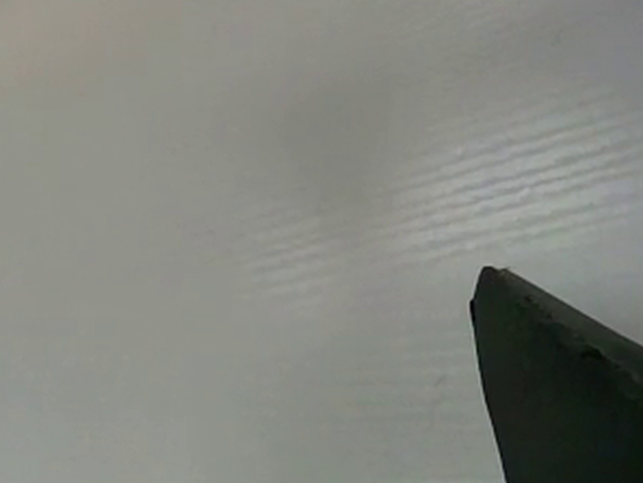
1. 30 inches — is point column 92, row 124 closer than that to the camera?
yes
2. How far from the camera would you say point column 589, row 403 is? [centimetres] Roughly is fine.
It's 10 centimetres away.
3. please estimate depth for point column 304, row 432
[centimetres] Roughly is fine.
The camera is 31 centimetres from point column 304, row 432.
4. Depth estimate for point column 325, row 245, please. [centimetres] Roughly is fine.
Depth: 30 centimetres.
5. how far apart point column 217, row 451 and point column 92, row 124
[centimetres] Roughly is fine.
I'd say 15 centimetres.
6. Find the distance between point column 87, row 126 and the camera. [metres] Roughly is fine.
0.36 metres or so.
